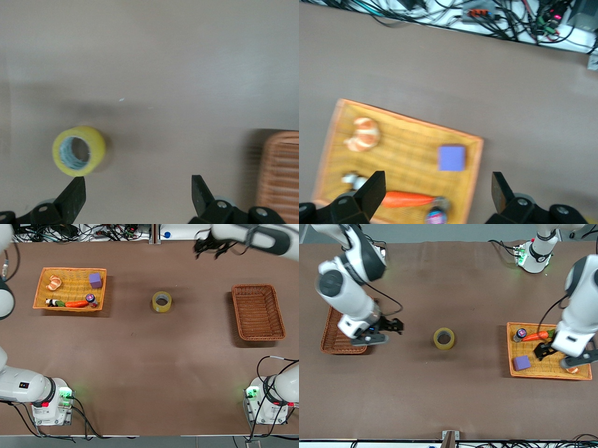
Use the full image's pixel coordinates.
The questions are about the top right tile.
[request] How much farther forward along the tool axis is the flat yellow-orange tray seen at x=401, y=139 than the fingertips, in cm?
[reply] 36.4 cm from the fingertips.
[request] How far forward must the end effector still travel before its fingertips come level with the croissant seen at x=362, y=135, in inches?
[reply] Still 12.8 in.
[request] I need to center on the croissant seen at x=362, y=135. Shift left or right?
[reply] Hmm, left.
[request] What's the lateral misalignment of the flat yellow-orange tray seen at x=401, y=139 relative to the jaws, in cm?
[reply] 13.1 cm to the left or so.
